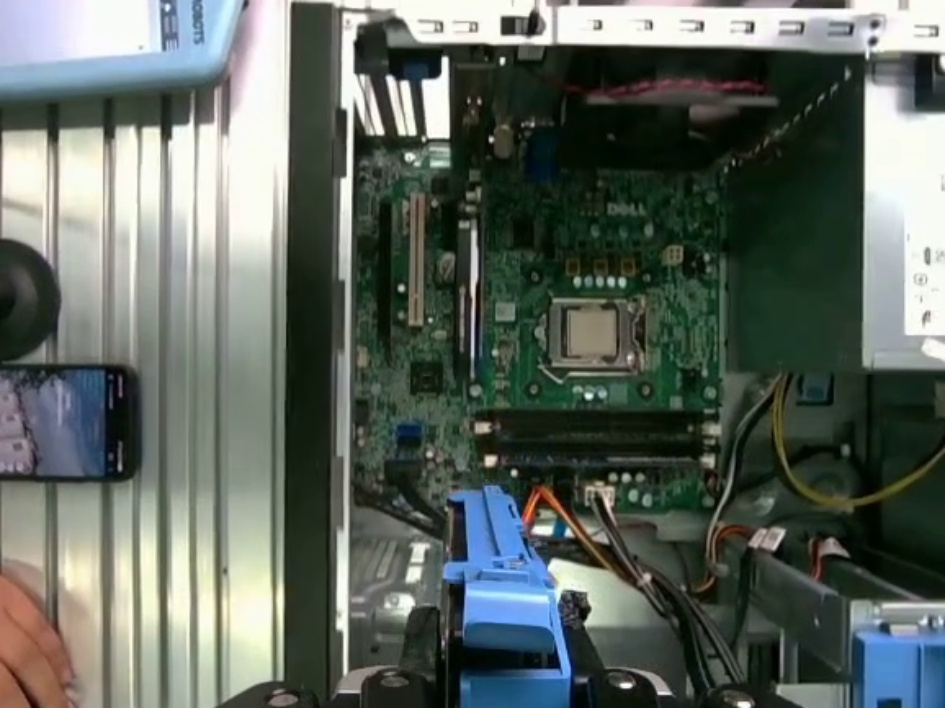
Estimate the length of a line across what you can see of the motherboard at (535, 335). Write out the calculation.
Physical size ≈ 20.3 cm
Edge pixels: (528, 484), (544, 177)
Size in the image = √((544 − 528)² + (484 − 177)²) = 307 px
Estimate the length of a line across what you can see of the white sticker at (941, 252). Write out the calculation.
Physical size ≈ 7.4 cm
Edge pixels: (941, 172), (941, 334)
Size in the image = 334 − 172 = 162 px
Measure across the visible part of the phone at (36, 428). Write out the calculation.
Physical size ≈ 7.7 cm
Edge pixels: (36, 365), (36, 479)
Size in the image = 479 − 365 = 114 px
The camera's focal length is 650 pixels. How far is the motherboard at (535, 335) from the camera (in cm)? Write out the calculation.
Distance = focal length × physical size / size in the image = 650 × 20.3 / 307 = 43.0 cm
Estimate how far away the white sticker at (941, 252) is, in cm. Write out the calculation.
Distance = focal length × physical size / size in the image = 650 × 7.4 / 162 = 29.7 cm
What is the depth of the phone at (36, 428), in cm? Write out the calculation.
Distance = focal length × physical size / size in the image = 650 × 7.7 / 114 = 43.9 cm
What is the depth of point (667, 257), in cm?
42.1
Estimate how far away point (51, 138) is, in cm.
44.6
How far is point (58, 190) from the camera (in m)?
0.446
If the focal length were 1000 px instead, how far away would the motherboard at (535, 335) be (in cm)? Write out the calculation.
Distance = focal length × physical size / size in the image = 1000 × 20.3 / 307 = 66.1 cm
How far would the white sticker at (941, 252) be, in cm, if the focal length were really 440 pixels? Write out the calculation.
Distance = focal length × physical size / size in the image = 440 × 7.4 / 162 = 20.1 cm
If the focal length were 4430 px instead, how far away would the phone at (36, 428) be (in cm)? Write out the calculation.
Distance = focal length × physical size / size in the image = 4430 × 7.7 / 114 = 299.2 cm
